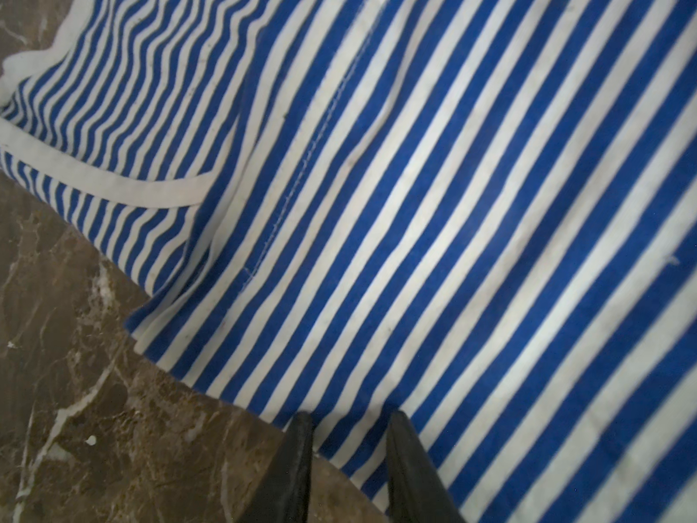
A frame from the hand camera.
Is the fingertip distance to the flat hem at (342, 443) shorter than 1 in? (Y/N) Y.
